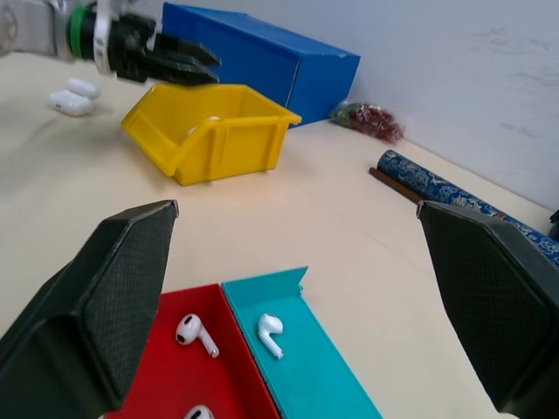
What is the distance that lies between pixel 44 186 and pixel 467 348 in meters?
0.36

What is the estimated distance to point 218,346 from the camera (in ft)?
0.74

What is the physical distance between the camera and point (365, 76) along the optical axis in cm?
79.1

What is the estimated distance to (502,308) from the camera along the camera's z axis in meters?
0.07

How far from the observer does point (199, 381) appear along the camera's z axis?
204 mm

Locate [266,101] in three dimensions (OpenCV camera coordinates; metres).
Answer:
(-0.013, -0.148, 0.476)

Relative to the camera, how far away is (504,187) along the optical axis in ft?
2.19

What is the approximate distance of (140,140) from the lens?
0.38m

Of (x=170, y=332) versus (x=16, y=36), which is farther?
(x=16, y=36)

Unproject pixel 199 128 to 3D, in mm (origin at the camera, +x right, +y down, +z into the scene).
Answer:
(-77, -81, 348)

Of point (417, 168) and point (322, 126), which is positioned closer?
point (417, 168)

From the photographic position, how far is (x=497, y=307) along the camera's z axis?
0.220 feet

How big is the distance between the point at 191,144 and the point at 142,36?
0.12m

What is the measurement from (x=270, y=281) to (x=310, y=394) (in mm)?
83

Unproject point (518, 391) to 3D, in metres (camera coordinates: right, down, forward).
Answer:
(0.045, 0.034, 0.063)

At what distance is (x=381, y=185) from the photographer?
0.52 meters

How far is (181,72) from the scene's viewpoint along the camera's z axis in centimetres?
35.2

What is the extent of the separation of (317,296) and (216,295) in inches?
3.76

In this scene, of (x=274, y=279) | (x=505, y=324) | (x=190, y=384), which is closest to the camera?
(x=505, y=324)

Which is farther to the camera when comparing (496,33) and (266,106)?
(496,33)

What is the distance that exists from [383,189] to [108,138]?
387 mm

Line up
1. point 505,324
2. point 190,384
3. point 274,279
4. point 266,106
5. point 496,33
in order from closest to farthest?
1. point 505,324
2. point 190,384
3. point 274,279
4. point 266,106
5. point 496,33

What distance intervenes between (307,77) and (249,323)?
1.542 ft
